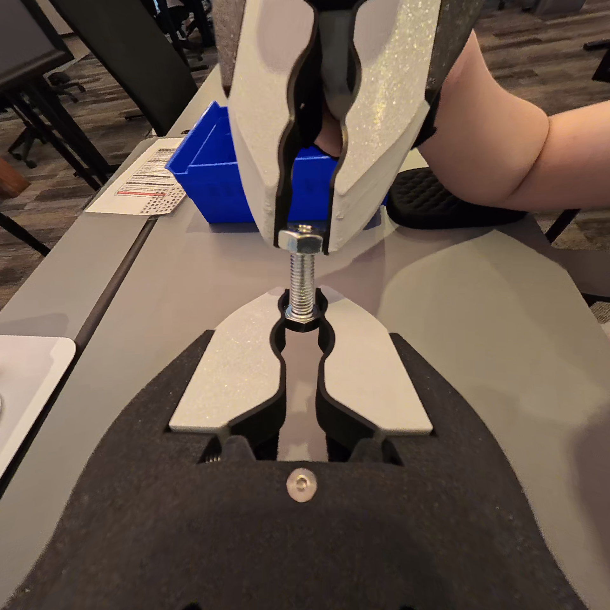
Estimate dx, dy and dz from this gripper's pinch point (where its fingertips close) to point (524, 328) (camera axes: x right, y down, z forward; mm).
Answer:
(228, 32, 121)

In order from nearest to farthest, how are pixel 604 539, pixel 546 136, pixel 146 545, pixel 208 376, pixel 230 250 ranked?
pixel 146 545 < pixel 208 376 < pixel 604 539 < pixel 546 136 < pixel 230 250

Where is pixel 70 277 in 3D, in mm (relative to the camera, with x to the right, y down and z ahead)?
(-366, -42, 398)

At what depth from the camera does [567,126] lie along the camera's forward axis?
0.833 ft

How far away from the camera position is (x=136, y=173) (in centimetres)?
55.3

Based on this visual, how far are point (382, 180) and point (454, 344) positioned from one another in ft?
0.77

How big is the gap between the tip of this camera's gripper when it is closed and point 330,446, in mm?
161

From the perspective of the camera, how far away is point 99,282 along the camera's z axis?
384 millimetres

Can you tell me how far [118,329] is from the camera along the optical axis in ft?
1.09

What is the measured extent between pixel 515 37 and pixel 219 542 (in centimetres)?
408.9

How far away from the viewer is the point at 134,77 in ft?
2.81

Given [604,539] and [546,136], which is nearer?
[604,539]

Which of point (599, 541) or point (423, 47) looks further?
point (599, 541)

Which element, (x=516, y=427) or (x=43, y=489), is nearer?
(x=516, y=427)

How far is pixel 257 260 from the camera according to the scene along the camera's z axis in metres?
0.37

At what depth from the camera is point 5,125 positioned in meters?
3.07

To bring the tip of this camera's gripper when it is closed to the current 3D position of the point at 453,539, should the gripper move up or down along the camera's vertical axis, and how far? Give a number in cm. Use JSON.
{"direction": "down", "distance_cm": 4.7}

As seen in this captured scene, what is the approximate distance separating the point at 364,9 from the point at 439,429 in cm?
13.1

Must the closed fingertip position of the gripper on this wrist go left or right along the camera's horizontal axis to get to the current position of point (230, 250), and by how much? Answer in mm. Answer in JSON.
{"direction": "left", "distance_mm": 112}

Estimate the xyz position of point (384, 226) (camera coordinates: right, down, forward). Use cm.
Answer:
(11.5, -11.4, 37.0)

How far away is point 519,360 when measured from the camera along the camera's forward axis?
0.25 metres

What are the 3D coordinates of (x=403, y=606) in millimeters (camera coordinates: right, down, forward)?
(14, 43, 37)

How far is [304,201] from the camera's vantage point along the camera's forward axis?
363 millimetres

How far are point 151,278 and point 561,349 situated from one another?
49.8 centimetres

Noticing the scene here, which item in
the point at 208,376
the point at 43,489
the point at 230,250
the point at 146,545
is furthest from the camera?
the point at 230,250

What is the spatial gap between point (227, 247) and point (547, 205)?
1.334 feet

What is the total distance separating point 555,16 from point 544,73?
144.7 centimetres
